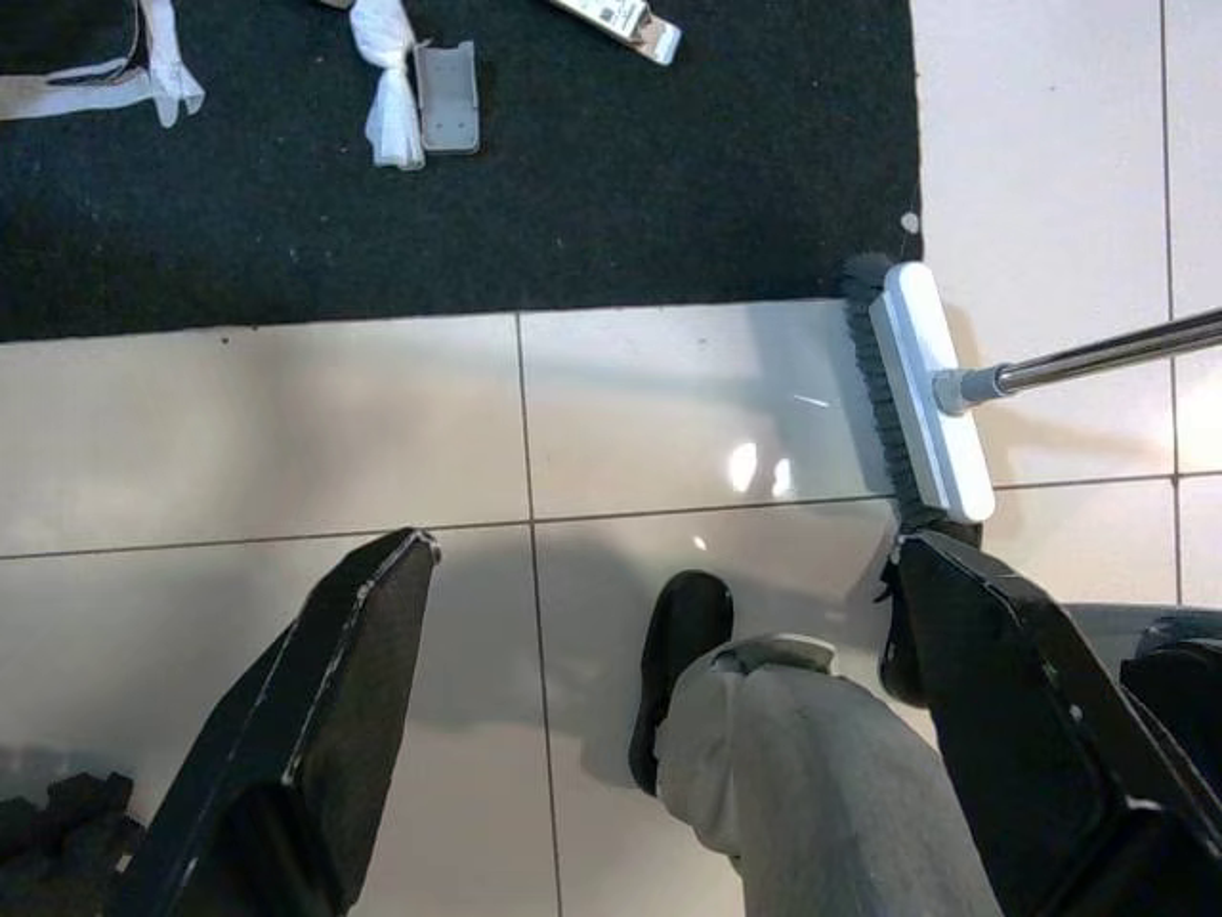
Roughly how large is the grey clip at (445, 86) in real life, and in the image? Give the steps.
Physical span ≈ 8.1 cm
Edge pixels: (443, 48), (451, 151)
Span in the image = √((451 − 443)² + (151 − 48)²) = 103 px
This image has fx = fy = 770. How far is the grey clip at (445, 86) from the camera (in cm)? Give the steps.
Depth = focal length × physical span / span in the image = 770 × 8.1 / 103 = 60.6 cm
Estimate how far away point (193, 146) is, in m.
0.636
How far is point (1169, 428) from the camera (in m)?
0.699
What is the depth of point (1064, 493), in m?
0.694
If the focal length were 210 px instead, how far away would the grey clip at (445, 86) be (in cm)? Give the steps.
Depth = focal length × physical span / span in the image = 210 × 8.1 / 103 = 16.5 cm
